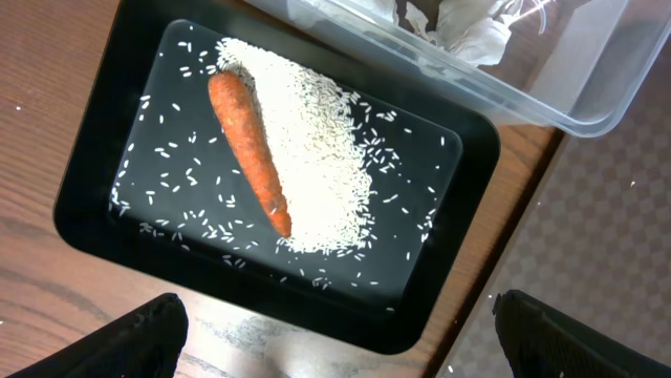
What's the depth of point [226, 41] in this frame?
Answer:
Roughly 257 mm from the viewpoint.
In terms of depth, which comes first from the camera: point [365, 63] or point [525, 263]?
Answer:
The nearer one is point [365, 63].
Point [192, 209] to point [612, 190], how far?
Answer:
Looks like 352 mm.
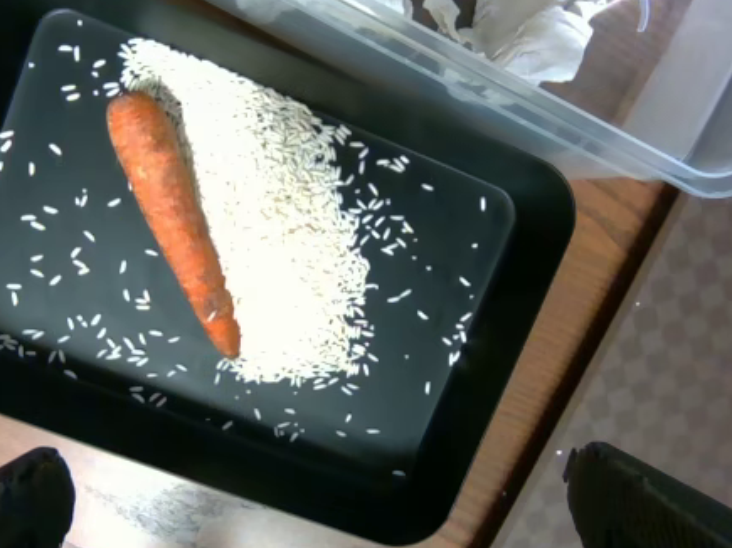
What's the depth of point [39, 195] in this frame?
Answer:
Roughly 248 mm from the viewpoint.
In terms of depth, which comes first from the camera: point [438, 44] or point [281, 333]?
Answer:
The nearer one is point [438, 44].
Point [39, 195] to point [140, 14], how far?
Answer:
Looks like 97 mm.
